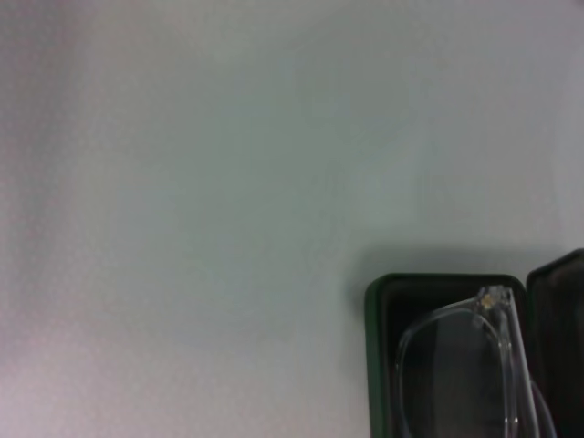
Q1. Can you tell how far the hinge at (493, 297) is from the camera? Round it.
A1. 0.22 m.

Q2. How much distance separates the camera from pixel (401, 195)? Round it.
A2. 0.24 m.

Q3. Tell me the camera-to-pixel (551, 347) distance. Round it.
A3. 0.21 m.

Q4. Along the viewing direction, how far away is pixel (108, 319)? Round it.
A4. 0.20 m.

